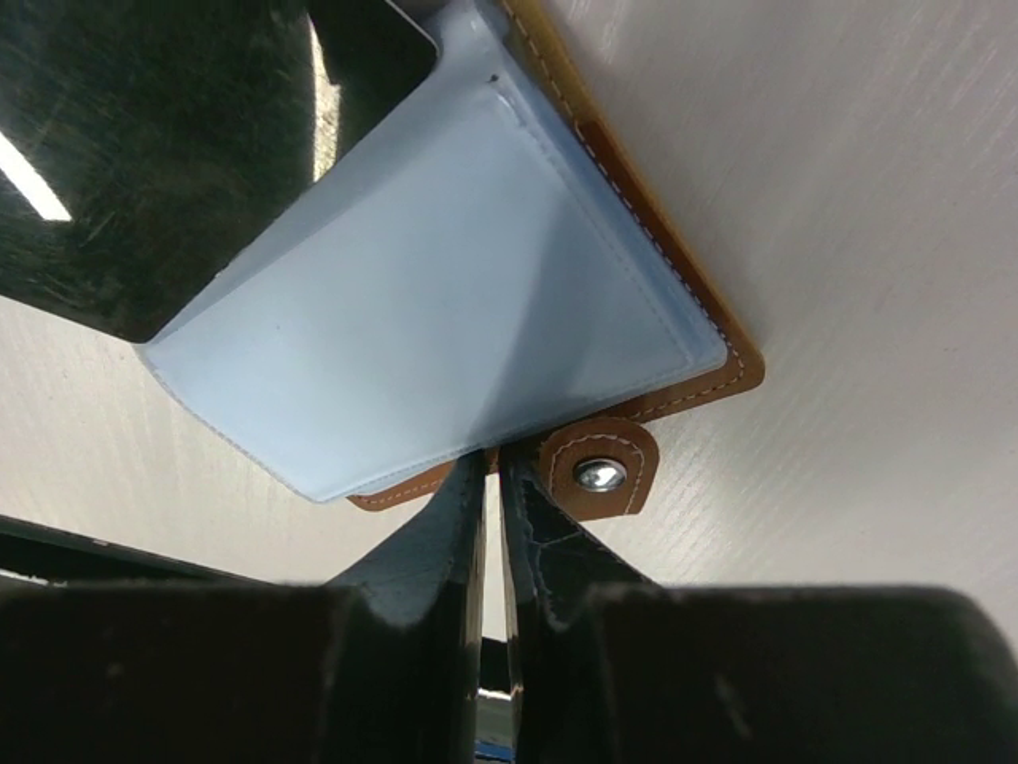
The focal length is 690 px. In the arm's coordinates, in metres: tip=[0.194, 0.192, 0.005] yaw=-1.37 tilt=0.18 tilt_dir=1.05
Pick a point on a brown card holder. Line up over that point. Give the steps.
Brown card holder: at (538, 46)
Spot straight below the gripper: (494, 448)
Offset right in the image ≈ 0.007 m
Offset up in the image ≈ 0.086 m
Image right, in the arm's axes = (cos(yaw), sin(yaw)) = (cos(-1.37), sin(-1.37)) = (0.199, -0.980)
Image up, in the arm's axes = (-sin(yaw), cos(yaw)) = (0.980, 0.199)
Move = offset right · image right + offset up · image up = 0.007 · (0.199, -0.980) + 0.086 · (0.980, 0.199) = (0.086, 0.010) m
Target = tip + move = (0.194, 0.192) + (0.086, 0.010) = (0.280, 0.202) m
Length of the move = √(0.086² + 0.010²) = 0.087 m
Already lined up (within 0.02 m)? 0.087 ≥ 0.02, so no
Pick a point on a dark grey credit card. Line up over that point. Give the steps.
Dark grey credit card: at (73, 166)
Spot straight below the gripper: (494, 448)
Offset right in the image ≈ -0.054 m
Offset up in the image ≈ 0.073 m
Image right, in the arm's axes = (cos(yaw), sin(yaw)) = (cos(-1.37), sin(-1.37)) = (0.199, -0.980)
Image up, in the arm's axes = (-sin(yaw), cos(yaw)) = (0.980, 0.199)
Move = offset right · image right + offset up · image up = -0.054 · (0.199, -0.980) + 0.073 · (0.980, 0.199) = (0.061, 0.067) m
Target = tip + move = (0.194, 0.192) + (0.061, 0.067) = (0.255, 0.259) m
Length of the move = √(0.061² + 0.067²) = 0.091 m
Already lined up (within 0.02 m)? 0.091 ≥ 0.02, so no
